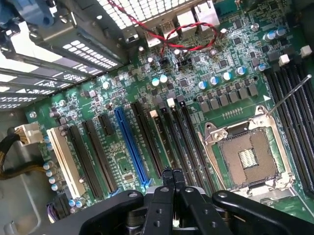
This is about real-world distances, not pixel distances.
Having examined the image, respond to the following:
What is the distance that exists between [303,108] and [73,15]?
0.219m

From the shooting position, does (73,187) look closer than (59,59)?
No

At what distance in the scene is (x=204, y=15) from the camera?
0.571 feet

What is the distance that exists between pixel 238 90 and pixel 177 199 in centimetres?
13.8

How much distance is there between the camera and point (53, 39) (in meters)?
0.112

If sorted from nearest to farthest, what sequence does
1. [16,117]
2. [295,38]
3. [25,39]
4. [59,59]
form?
[25,39] < [59,59] < [295,38] < [16,117]

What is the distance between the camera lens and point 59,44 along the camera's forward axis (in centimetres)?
12.0

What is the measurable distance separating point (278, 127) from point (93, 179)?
21.5cm

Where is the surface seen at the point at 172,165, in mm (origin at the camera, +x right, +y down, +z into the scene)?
(17, 51, 214)

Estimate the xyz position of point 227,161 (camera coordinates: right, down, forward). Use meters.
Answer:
(0.077, 0.046, 0.211)

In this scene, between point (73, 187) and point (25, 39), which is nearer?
point (25, 39)

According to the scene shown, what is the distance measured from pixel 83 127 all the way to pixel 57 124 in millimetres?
40

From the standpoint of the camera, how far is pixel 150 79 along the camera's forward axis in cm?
21.5

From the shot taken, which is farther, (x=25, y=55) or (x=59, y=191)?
(x=59, y=191)

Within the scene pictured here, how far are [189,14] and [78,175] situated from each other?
0.697ft

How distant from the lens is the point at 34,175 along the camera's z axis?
0.224 meters

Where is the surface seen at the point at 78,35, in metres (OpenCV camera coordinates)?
(-0.048, -0.052, 0.119)

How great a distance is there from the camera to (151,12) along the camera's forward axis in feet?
0.544

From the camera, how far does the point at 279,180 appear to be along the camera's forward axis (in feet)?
0.672

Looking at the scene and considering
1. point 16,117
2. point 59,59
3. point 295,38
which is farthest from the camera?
point 16,117

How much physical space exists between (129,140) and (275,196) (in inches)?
6.51

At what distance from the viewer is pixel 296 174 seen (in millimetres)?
205

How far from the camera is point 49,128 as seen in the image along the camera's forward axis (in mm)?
234
